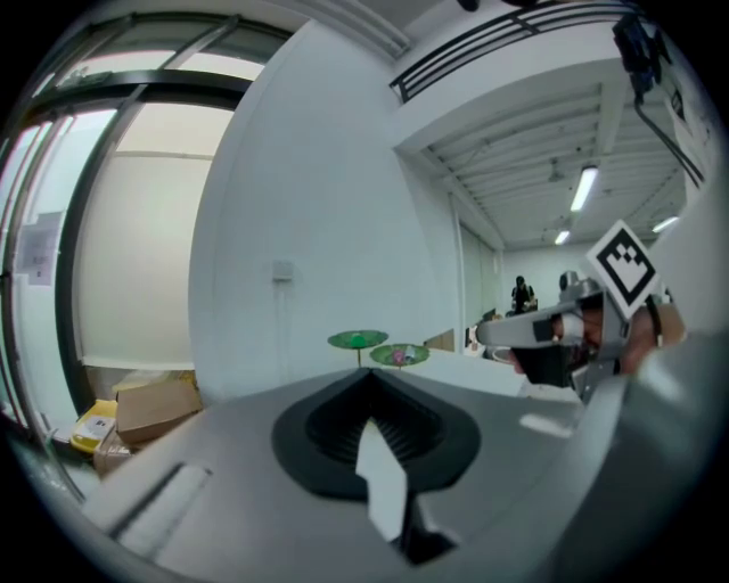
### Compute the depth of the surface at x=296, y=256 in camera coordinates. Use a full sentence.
From where the picture was taken, the surface at x=296, y=256 is about 74.6 cm away.

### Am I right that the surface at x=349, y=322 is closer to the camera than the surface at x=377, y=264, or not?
Yes.

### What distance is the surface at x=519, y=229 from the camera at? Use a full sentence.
Measured from the camera, the surface at x=519, y=229 is 354.2 cm away.

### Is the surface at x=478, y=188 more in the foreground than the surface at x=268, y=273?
No.

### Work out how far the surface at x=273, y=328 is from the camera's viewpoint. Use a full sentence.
The surface at x=273, y=328 sits 66.5 cm from the camera.

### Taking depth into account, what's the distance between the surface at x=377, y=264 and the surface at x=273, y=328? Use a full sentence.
Taking depth into account, the surface at x=377, y=264 and the surface at x=273, y=328 are 68.9 cm apart.

